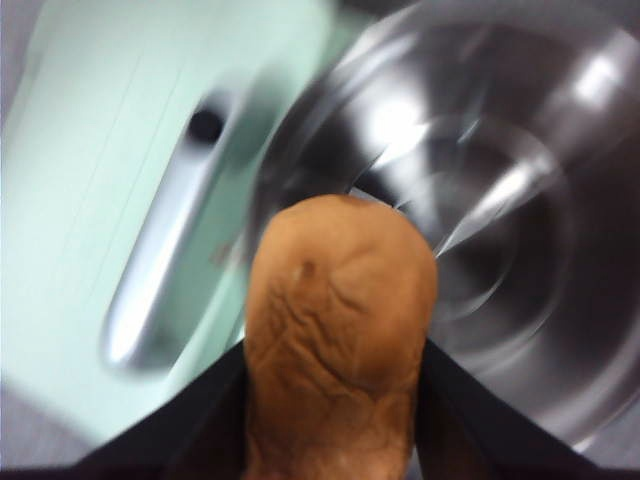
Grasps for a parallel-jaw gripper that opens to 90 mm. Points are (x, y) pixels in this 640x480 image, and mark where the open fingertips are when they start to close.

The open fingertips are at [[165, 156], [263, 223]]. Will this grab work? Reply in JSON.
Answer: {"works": true}

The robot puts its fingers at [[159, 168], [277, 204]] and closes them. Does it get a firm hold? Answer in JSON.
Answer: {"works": true}

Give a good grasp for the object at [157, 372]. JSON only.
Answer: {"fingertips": [[132, 218], [256, 259]]}

